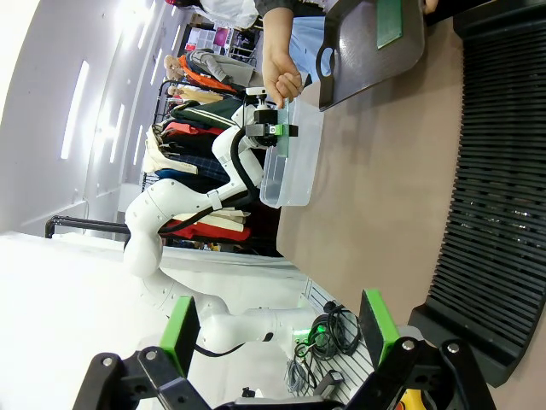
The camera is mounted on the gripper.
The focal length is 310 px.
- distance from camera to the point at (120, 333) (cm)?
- about 113 centimeters
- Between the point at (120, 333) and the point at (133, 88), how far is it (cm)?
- about 316 centimeters
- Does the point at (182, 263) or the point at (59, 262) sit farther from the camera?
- the point at (182, 263)
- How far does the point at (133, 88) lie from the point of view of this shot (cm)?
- about 331 centimeters
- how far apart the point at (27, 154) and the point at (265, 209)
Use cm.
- about 177 centimeters
